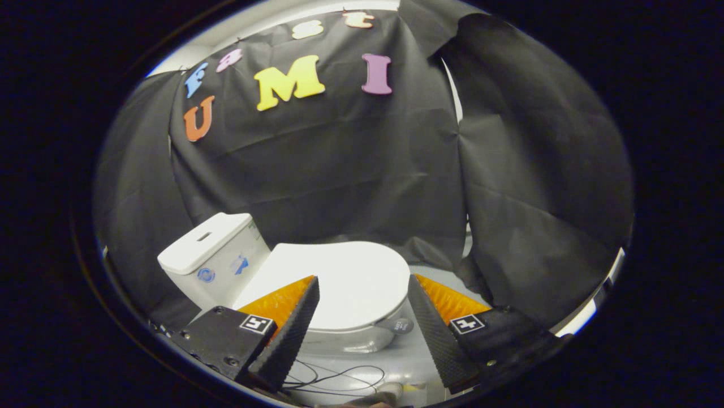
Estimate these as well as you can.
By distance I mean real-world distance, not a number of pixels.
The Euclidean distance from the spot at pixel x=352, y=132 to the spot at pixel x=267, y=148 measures 485 millimeters.
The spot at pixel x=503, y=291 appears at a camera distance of 433 millimeters.
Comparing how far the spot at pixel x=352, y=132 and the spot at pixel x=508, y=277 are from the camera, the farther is the spot at pixel x=352, y=132.
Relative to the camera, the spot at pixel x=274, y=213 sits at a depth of 1046 millimeters.
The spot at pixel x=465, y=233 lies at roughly 863 millimeters from the camera.
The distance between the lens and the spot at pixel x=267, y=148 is 861 millimeters.
